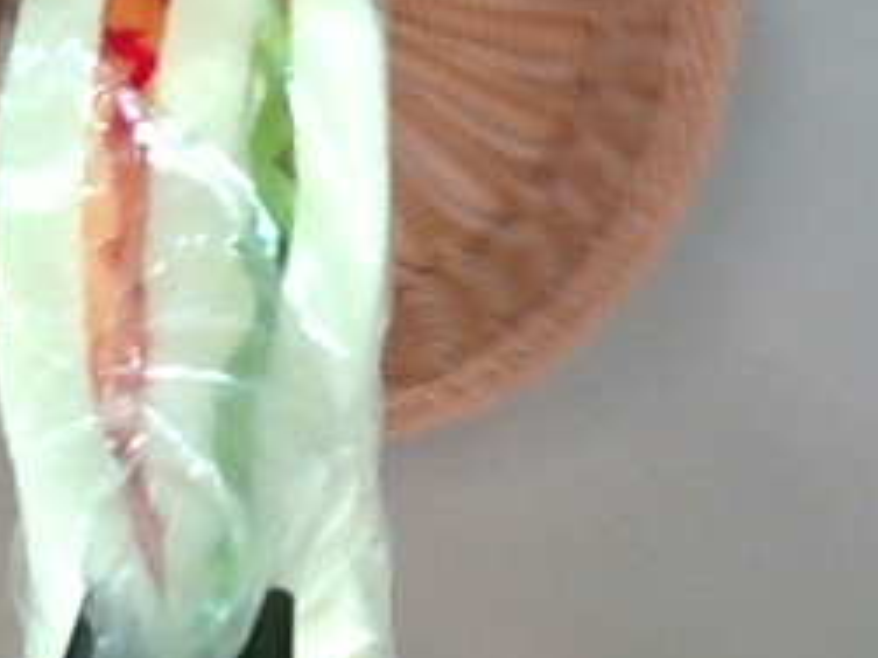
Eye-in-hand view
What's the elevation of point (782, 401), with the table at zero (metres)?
Around 0.000 m.
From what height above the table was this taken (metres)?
Around 0.464 m.
